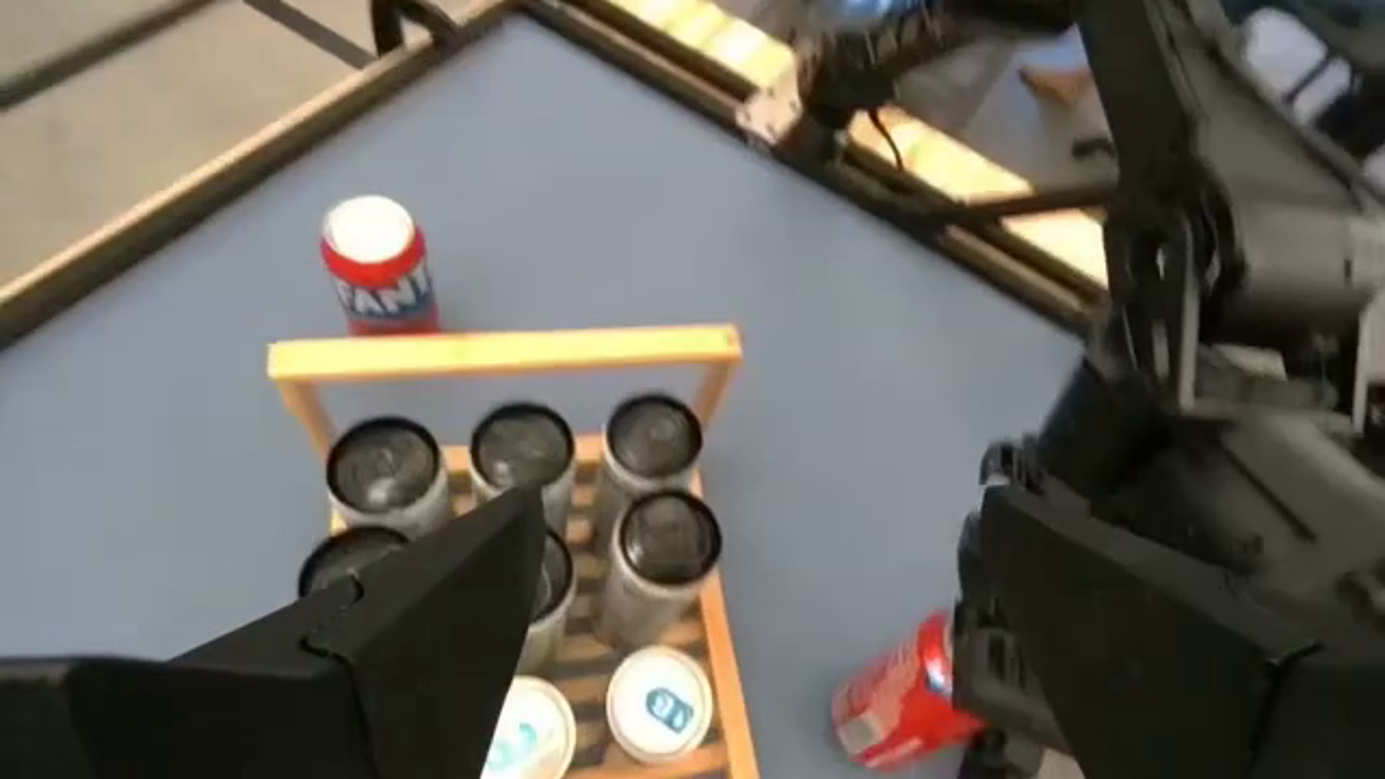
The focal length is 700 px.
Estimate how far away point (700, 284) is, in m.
0.66
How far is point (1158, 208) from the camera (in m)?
0.25
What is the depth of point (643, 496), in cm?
36.3
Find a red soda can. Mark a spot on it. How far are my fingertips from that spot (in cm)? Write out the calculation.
Where the fingertips would meet: pixel (763, 519), depth ≈ 11.0 cm
Red soda can: pixel (373, 236), depth ≈ 44.6 cm
Ahead = object depth − fingertip depth = 44.6 − 11.0 = 33.6 cm
Right of the fingertips ≈ -21.8 cm
Down from the fingertips ≈ -12.1 cm
Total distance = √(ahead² + right² + down²) = √(33.6² + (-21.8)² + (-12.1)²) = 41.8 cm
